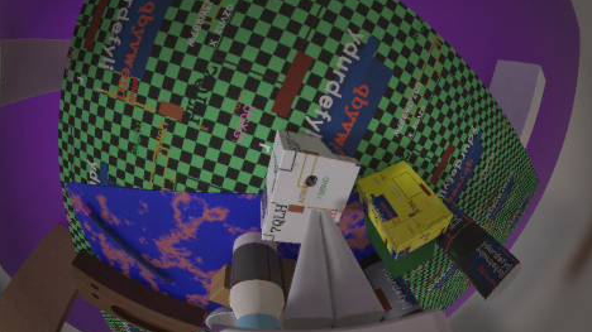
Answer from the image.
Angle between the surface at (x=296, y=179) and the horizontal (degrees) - 0 degrees
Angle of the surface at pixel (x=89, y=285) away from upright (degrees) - 88 degrees
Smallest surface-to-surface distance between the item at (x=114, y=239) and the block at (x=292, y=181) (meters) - 0.16 m
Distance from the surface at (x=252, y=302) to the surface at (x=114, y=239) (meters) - 0.17 m
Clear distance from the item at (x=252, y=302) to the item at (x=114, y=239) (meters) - 0.10 m
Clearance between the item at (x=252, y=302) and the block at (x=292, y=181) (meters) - 0.03 m
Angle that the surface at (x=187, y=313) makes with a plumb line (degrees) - 0 degrees
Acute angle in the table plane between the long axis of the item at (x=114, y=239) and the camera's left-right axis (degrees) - 54 degrees
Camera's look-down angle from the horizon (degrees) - 65 degrees
